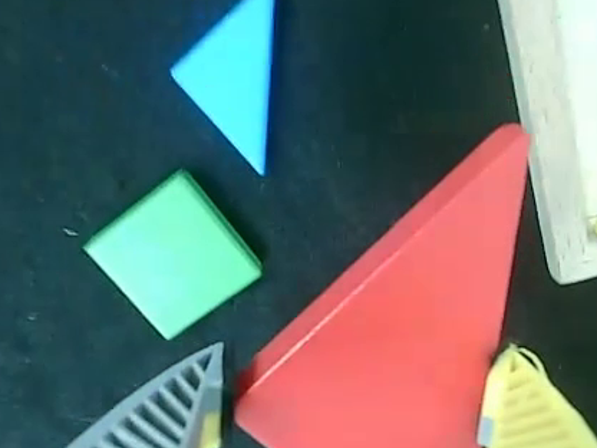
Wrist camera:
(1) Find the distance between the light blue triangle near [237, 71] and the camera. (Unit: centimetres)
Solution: 16.3 cm.
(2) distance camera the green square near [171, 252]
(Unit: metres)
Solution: 0.177 m.
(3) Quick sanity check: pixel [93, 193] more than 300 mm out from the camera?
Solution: No.
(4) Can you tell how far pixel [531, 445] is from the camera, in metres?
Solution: 0.098 m.
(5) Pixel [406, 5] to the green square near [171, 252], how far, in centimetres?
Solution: 8.8 cm.
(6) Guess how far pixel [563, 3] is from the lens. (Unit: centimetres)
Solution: 16.1 cm.
